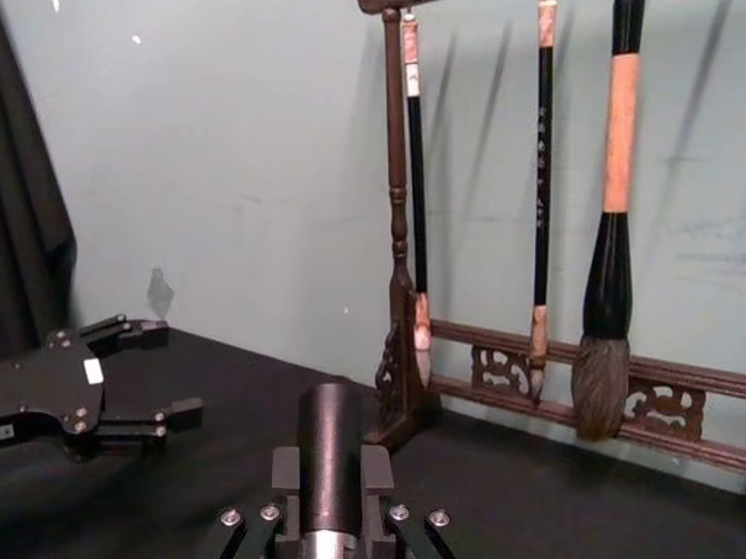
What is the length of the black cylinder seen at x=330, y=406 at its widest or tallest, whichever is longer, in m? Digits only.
0.041
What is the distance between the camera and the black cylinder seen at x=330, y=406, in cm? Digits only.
16.4
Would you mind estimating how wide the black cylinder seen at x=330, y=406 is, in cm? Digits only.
1.6
